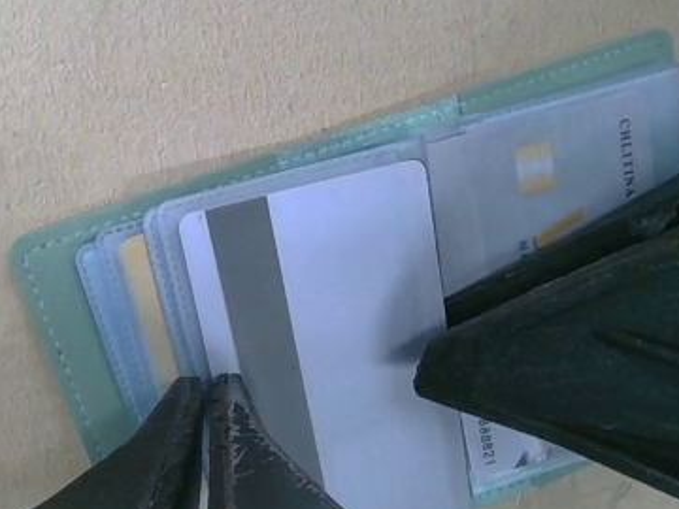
### Quick one: the card holder seen at column 48, row 330 nearer the lens than point column 440, row 276? (Y/N)
Y.

### is the striped card seen at column 344, row 321 further away than 40cm from cam
(Y/N)
N.

### For point column 163, row 178 and point column 304, row 494, how much farther from the camera is the first? Use centimetres.
6

### Give me the range from the camera to point column 463, row 217. Use centimetres.
17

### Could you estimate how far point column 249, row 387 is from the camera? Use centimetres.
15

